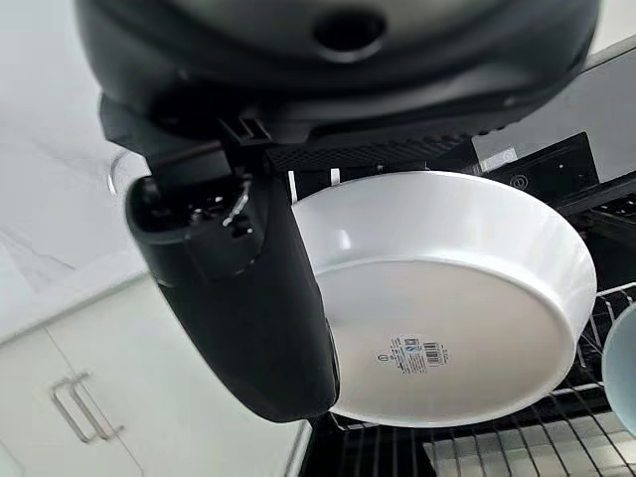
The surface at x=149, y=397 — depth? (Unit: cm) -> 49.3 centimeters
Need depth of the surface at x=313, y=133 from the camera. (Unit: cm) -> 5.5 centimeters
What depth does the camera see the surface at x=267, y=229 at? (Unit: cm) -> 6.2 centimeters
